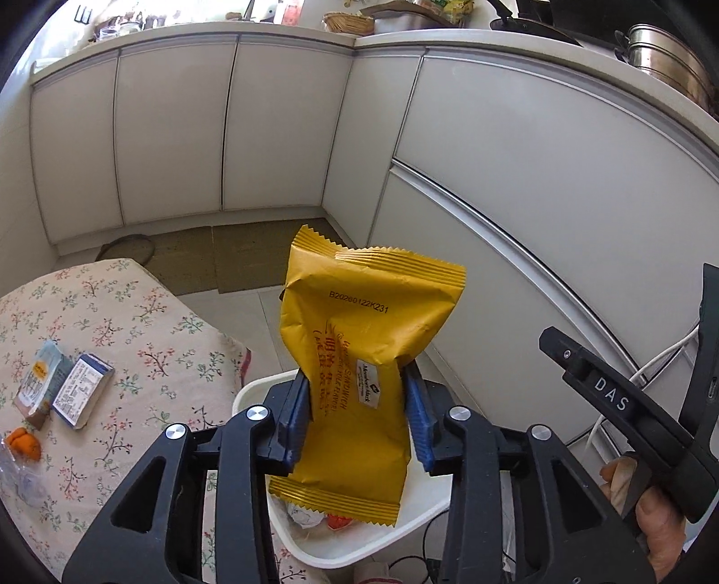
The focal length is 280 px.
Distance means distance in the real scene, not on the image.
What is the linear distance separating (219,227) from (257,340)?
559 mm

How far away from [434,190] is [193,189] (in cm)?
77.9

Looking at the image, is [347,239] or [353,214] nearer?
[353,214]

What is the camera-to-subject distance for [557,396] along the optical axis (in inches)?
13.84

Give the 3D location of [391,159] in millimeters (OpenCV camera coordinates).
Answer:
(83, -344, 651)

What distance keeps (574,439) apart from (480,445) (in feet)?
1.513

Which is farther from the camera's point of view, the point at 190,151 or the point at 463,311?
the point at 190,151

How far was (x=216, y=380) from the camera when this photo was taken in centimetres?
27.6

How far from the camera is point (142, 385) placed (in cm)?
23.5

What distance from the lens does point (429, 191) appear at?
56.0cm

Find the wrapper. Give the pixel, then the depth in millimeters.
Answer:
[360, 360], 98 millimeters

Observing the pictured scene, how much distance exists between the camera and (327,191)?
1.015m

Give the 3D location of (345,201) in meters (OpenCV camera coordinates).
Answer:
(-0.048, -0.310, 0.903)

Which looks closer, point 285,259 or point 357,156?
point 357,156

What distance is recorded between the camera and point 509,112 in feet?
1.131

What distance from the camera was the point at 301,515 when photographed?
1.045 feet

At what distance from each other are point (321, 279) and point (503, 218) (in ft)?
1.402

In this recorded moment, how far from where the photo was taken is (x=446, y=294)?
0.320 ft
